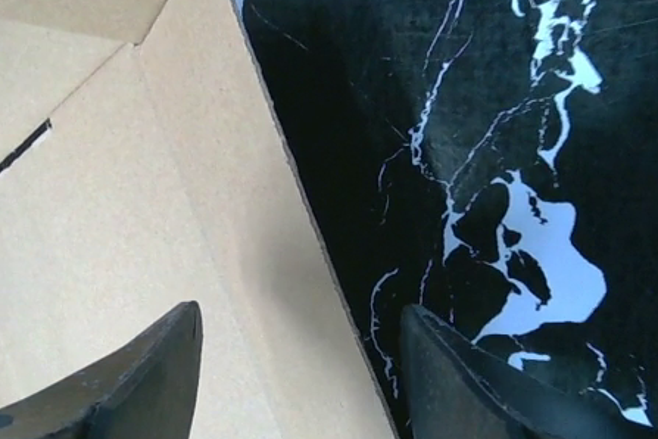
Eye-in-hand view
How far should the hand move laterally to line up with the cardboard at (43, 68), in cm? left by 8.9 cm
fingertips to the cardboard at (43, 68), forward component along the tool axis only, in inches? 3.6 in
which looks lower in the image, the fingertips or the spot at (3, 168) the fingertips
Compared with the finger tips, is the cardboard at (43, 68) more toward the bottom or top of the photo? top
